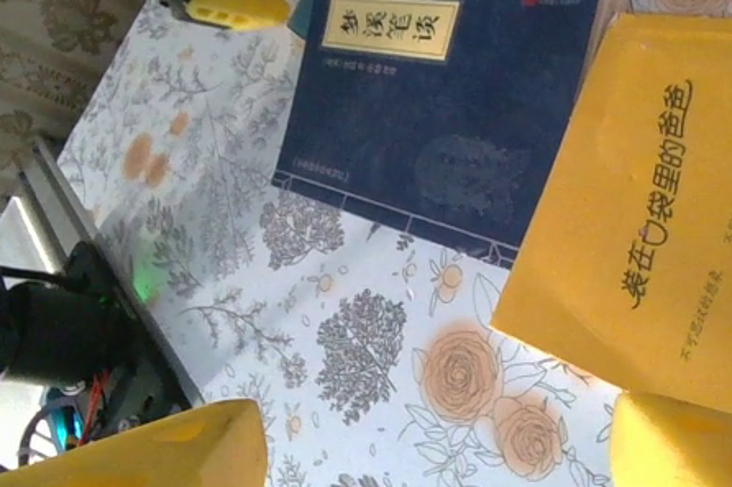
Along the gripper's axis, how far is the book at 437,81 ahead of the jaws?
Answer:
24.5 centimeters.
